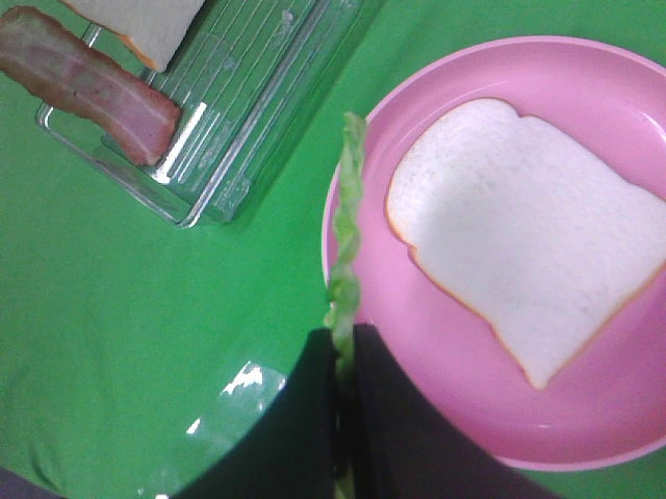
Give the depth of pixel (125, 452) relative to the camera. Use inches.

13.3

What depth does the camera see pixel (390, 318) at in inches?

11.6

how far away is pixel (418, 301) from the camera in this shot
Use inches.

11.6

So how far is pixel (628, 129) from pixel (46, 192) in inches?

15.0

